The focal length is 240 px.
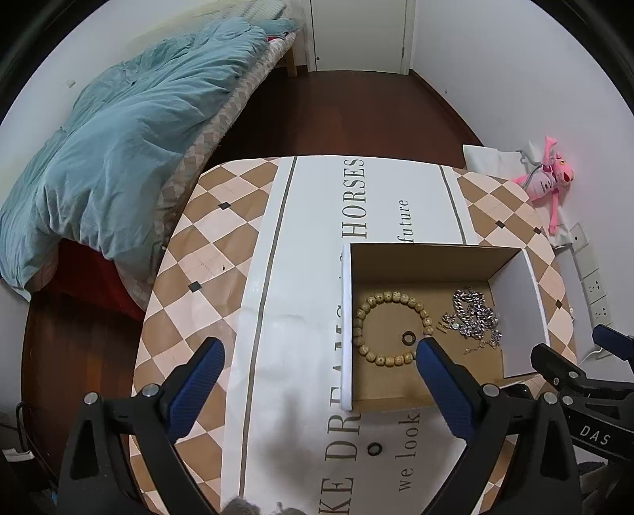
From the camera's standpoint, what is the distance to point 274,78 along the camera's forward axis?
165.8cm

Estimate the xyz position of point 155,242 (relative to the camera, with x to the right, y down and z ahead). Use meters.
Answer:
(-0.256, -0.042, 0.317)

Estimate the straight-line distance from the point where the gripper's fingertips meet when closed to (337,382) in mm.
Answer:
98

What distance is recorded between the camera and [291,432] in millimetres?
180

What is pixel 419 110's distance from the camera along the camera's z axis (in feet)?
4.154

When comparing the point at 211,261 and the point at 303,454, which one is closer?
the point at 303,454

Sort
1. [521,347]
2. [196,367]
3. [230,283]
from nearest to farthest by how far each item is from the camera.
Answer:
[196,367] → [521,347] → [230,283]

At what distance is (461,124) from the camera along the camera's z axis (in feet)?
3.592

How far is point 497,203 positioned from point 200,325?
0.432 metres

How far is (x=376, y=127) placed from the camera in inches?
45.03

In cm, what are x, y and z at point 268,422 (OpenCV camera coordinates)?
(-4.5, 13.8, 18.4)

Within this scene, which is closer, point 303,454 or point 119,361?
point 303,454

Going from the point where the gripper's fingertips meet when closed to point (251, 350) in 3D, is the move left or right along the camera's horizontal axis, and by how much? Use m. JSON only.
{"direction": "left", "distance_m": 0.063}

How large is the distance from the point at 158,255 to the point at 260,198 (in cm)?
19.3

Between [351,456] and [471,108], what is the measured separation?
1.573m

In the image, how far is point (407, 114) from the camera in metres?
1.232

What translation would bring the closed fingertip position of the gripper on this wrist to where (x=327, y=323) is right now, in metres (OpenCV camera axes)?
(0.009, 0.017, 0.096)

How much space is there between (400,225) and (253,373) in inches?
8.94

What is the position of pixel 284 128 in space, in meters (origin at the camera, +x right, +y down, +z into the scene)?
(-0.188, -0.773, 1.169)

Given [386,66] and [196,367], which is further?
[386,66]

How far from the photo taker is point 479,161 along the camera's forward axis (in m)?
0.695

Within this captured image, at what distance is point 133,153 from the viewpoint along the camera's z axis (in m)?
0.241

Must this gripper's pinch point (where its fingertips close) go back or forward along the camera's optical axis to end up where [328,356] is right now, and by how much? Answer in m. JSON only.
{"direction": "forward", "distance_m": 0.081}

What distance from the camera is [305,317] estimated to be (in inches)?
9.05

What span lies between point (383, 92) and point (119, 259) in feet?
6.194

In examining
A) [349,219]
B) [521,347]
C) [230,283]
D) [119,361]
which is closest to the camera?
[521,347]

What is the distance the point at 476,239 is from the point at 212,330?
0.325m
